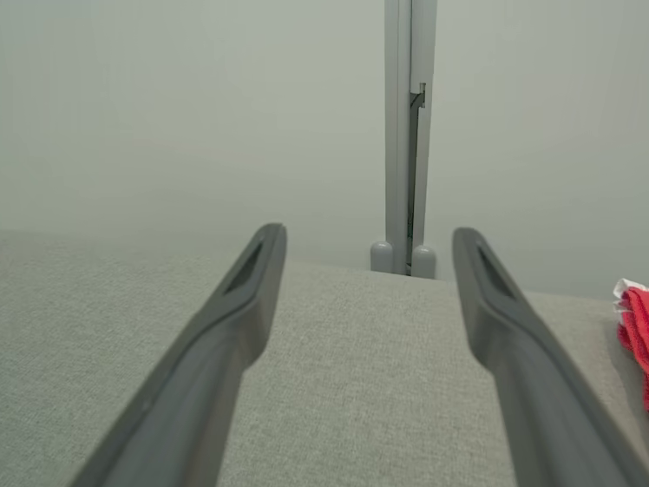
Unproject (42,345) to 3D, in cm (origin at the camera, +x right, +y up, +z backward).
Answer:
(-20.8, -7.5, -34.0)

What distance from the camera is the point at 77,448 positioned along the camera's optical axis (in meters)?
0.26

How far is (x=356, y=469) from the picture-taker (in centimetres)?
23.0

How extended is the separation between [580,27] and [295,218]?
0.49m

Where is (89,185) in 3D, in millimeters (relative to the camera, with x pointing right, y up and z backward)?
(-446, 114, -851)

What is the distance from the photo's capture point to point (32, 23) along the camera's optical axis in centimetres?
72.6

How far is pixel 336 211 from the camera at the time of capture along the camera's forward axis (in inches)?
27.26

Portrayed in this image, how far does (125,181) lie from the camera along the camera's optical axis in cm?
81.6

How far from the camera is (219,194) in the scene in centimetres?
75.6

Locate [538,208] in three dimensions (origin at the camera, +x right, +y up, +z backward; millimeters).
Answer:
(308, 50, -575)

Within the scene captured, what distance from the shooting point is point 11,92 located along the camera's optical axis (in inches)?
31.97

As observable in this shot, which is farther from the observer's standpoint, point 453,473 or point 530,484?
point 453,473

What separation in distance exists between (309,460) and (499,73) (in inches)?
19.56

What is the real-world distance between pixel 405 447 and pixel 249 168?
1.825 feet

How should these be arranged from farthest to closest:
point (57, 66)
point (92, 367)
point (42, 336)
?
point (57, 66)
point (42, 336)
point (92, 367)

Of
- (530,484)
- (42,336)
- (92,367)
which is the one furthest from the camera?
(42,336)

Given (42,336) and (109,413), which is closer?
(109,413)

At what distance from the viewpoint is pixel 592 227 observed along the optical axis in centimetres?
55.9

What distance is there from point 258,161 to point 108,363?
0.44 meters

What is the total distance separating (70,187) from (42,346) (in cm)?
63.6

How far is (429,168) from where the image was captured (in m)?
0.61

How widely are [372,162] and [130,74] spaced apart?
0.42 m
